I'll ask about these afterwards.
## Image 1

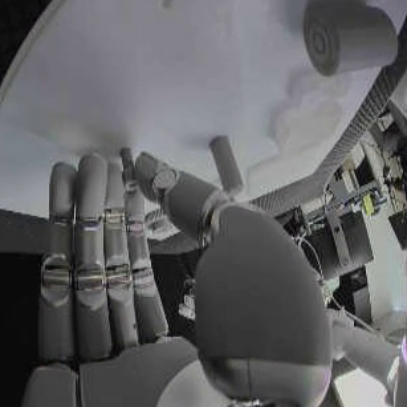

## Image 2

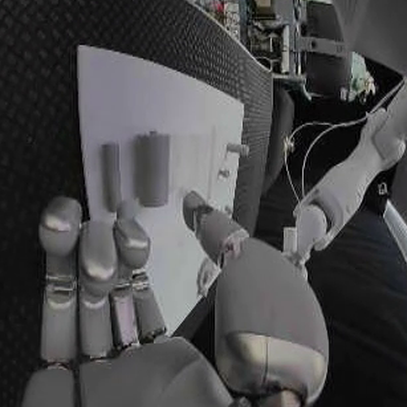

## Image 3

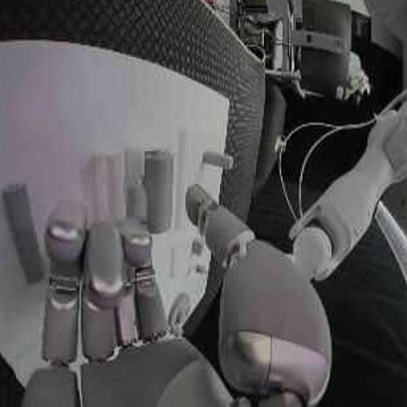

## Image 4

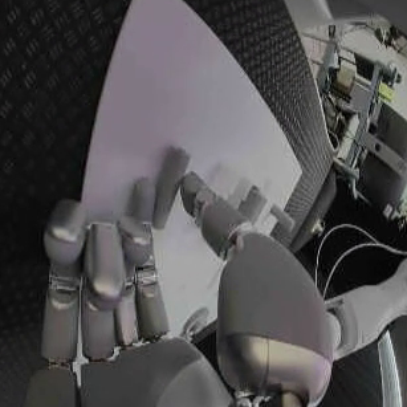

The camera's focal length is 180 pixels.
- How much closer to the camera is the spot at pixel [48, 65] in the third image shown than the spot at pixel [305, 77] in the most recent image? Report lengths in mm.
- 144mm.
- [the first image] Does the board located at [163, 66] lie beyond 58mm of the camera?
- Yes.
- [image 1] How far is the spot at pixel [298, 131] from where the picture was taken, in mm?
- 191mm.
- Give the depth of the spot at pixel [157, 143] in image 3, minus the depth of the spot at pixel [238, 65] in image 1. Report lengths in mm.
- 71mm.
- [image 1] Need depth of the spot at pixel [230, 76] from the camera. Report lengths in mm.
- 106mm.
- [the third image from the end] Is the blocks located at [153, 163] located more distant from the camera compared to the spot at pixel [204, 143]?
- No.
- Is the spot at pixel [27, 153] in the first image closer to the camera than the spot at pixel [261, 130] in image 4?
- Yes.
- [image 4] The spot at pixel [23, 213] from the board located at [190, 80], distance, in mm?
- 122mm.
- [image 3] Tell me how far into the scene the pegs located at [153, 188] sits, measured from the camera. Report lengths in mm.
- 144mm.
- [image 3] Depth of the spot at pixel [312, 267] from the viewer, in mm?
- 290mm.
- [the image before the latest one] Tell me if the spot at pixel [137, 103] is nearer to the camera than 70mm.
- No.
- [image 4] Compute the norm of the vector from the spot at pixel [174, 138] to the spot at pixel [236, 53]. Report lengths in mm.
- 74mm.
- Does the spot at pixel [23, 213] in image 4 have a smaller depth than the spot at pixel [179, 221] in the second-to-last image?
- Yes.
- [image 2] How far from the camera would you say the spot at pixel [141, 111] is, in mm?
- 166mm.
